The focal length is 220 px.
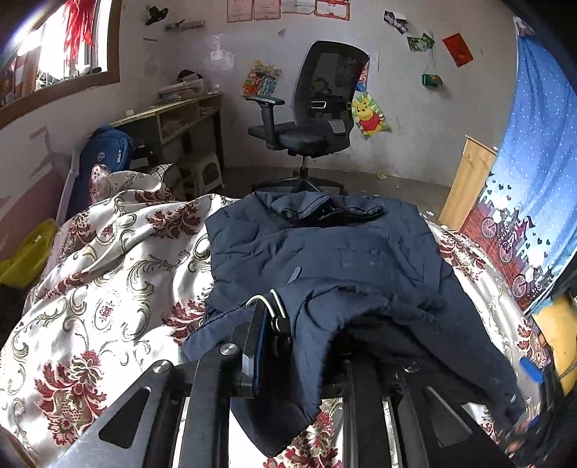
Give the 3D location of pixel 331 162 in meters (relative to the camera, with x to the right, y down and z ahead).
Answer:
(0.422, -0.802, 1.880)

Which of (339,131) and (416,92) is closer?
(339,131)

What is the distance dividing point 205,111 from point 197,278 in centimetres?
127.7

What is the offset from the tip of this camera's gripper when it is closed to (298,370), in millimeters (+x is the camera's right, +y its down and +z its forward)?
(6, 14, -49)

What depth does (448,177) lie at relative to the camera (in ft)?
6.191

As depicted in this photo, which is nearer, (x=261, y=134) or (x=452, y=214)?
(x=261, y=134)

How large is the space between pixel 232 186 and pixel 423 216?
1.500m

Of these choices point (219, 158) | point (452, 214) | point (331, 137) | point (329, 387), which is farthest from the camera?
point (219, 158)

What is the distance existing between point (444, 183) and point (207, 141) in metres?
2.493

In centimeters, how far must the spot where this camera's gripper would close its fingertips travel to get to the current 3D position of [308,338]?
4.6

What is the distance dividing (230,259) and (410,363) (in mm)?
346

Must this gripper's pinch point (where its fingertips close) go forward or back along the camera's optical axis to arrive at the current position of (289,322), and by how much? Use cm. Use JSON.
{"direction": "back", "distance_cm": 2.7}

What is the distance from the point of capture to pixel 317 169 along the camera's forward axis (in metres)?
1.909

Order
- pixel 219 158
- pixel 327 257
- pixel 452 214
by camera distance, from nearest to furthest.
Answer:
pixel 327 257
pixel 452 214
pixel 219 158

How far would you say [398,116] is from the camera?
152.9 cm

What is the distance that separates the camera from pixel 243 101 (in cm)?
149.7

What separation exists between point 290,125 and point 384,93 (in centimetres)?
105.8

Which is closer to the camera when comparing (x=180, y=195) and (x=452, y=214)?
(x=180, y=195)

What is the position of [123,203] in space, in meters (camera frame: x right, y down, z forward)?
(-0.413, -0.121, 0.451)

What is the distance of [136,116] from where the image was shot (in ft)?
1.831

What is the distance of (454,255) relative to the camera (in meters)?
0.441

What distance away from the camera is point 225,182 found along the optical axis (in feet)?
5.512

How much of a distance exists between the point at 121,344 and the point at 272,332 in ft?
1.028

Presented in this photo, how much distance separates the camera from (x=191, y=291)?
0.389 m

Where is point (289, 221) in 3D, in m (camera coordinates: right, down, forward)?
(0.009, -0.060, 0.467)

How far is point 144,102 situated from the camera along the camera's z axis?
94.2 cm

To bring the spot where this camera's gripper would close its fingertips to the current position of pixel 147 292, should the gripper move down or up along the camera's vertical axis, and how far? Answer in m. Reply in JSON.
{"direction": "down", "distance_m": 0.037}
